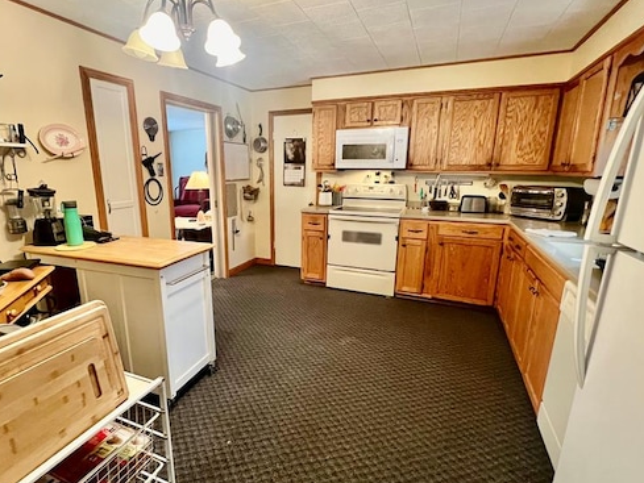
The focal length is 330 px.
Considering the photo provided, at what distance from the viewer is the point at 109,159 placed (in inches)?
105

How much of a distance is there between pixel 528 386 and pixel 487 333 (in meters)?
0.91

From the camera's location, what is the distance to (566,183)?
3.59 meters

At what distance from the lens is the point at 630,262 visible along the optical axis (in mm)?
910

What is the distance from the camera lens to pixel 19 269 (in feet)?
5.51

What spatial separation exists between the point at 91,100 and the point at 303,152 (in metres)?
2.56

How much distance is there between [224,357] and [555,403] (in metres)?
2.02

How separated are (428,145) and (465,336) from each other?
2015mm

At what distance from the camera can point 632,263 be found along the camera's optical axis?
0.90m

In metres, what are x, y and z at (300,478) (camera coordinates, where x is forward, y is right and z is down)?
(1.53, -0.11, 1.10)

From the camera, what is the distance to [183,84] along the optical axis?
3.39 meters

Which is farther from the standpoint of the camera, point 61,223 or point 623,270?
point 61,223

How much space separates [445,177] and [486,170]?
45 cm

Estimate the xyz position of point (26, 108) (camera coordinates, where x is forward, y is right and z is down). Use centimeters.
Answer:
(205, -195, -88)

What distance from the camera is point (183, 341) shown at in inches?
78.1

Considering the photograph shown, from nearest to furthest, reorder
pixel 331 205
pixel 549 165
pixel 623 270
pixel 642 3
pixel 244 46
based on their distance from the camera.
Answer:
pixel 623 270 → pixel 642 3 → pixel 244 46 → pixel 549 165 → pixel 331 205

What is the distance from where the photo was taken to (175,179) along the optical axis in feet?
24.4

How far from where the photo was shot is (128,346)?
6.37 feet

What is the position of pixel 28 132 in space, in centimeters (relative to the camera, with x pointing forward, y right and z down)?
(206, -196, -73)

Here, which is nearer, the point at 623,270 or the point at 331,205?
the point at 623,270

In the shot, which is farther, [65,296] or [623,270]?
[65,296]

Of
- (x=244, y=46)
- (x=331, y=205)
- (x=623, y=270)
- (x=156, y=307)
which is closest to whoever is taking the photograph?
(x=623, y=270)

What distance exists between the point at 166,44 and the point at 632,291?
6.44 feet
